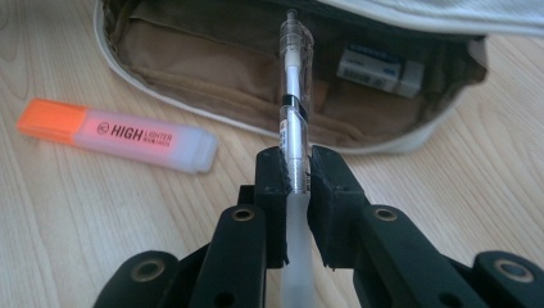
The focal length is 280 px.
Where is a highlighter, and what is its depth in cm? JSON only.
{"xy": [172, 145], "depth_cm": 14.6}
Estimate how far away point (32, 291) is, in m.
0.139
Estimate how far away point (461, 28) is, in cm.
9.1
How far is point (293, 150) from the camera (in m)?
0.093
